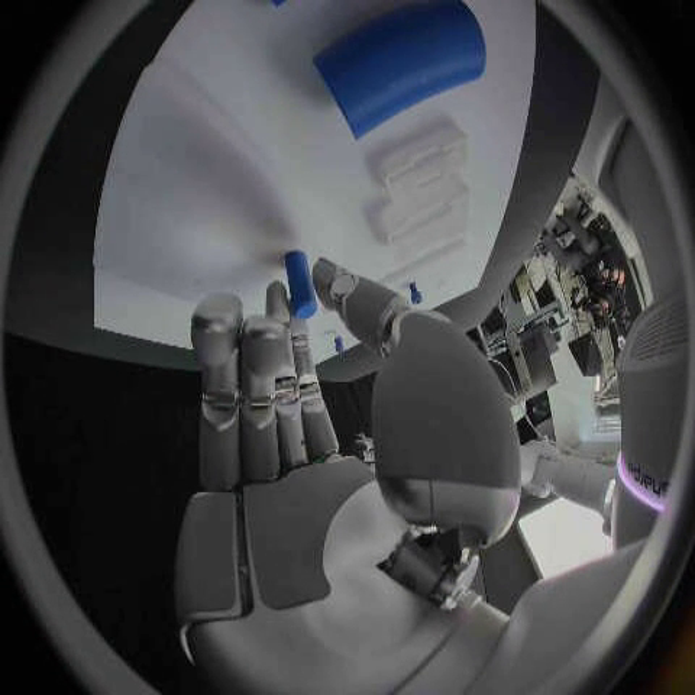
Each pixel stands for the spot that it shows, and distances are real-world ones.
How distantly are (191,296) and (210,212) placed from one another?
0.247 ft

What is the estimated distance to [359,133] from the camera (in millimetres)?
60

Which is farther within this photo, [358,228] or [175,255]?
[358,228]

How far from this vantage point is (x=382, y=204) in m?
0.12

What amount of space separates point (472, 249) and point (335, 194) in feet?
0.60

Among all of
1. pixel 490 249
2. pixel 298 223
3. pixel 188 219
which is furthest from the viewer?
pixel 490 249

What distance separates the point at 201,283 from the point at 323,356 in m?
0.29

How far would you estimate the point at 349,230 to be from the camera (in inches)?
5.38

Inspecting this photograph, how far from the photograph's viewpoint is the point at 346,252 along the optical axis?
6.17 inches

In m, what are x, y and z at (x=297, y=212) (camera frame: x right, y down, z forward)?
(-0.028, -0.068, 0.110)

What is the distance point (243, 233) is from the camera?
0.11 meters

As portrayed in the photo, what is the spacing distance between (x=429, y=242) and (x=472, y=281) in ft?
0.55

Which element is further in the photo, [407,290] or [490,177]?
[407,290]

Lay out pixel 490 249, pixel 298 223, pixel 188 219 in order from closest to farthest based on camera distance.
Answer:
1. pixel 188 219
2. pixel 298 223
3. pixel 490 249

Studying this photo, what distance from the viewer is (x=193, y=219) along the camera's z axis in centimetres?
8.4

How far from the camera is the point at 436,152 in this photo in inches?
3.58

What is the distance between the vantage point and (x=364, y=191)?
0.361 ft

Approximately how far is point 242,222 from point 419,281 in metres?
0.20

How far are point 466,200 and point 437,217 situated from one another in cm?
3.0

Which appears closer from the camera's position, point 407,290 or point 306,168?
point 306,168

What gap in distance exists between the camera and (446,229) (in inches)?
6.08

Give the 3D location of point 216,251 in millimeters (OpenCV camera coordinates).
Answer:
(-85, -52, 110)

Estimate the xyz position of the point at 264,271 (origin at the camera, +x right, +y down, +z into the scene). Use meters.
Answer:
(-0.062, -0.048, 0.144)
